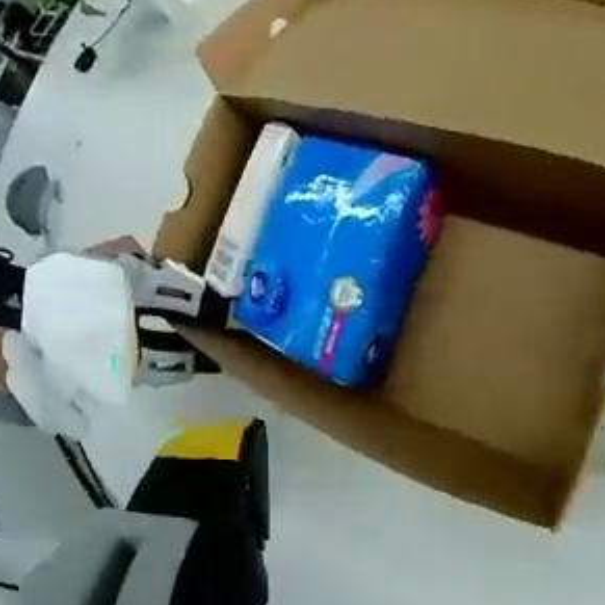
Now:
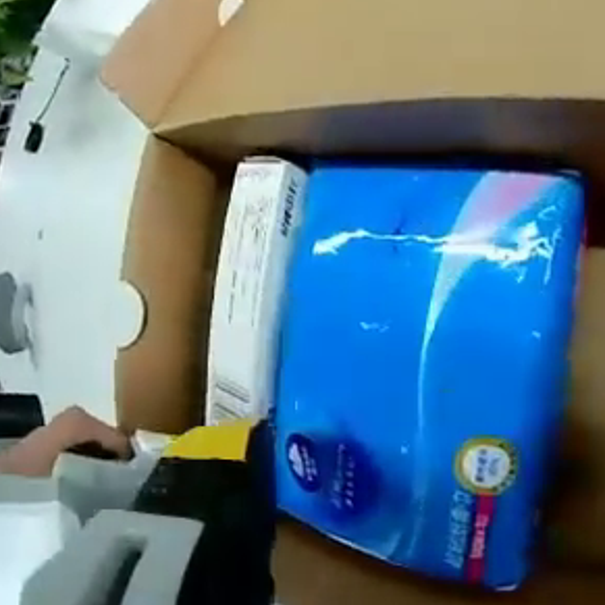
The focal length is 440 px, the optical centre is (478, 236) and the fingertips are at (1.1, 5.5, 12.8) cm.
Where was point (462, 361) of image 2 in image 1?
[345, 242]
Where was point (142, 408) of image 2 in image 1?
[171, 247]
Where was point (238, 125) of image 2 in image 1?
[270, 103]
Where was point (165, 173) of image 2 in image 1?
[220, 118]
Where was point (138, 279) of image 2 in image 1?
[192, 173]
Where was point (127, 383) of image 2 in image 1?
[166, 232]
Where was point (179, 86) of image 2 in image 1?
[240, 70]
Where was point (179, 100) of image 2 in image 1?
[239, 79]
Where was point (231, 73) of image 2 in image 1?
[272, 69]
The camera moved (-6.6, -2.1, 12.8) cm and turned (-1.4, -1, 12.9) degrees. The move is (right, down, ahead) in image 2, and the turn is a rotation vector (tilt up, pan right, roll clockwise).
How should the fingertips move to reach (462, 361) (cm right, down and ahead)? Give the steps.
Match in image 1: (345, 242)
Lens distortion: too large to triangulate
Estimated depth ≈ 11.9 cm
Right of the camera = (x - centre x) * depth / focal length = (462 - 478) * 11.9 / 440 = -0.4 cm
Down from the camera = (y - centre y) * depth / focal length = (361 - 236) * 11.9 / 440 = 3.4 cm
Offset = (right, down, depth) - fingertips = (-0.4, 3.4, 11.9) - (1.1, 5.5, 12.8) = (-1.5, -2.1, -0.9) cm
Between the fingers? no
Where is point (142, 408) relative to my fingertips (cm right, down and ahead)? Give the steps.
Match in image 1: (171, 247)
Lens distortion: too large to triangulate
Estimated depth ≈ 13.9 cm
Right of the camera ≈ -14.7 cm
Down from the camera ≈ 7.5 cm
Offset = (right, down, depth) - fingertips = (-14.7, 7.5, 13.9) - (1.1, 5.5, 12.8) = (-15.8, 2.0, 1.1) cm
Between the fingers? no
